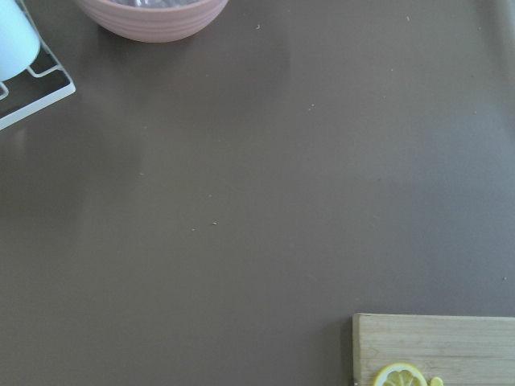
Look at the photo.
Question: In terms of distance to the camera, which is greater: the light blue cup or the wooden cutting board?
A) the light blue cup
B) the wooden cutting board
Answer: B)

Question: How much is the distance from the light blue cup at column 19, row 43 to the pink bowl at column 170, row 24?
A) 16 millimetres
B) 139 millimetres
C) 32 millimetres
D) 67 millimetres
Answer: B)

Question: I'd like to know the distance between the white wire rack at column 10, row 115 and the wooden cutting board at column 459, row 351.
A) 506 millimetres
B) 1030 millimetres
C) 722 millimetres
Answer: A)

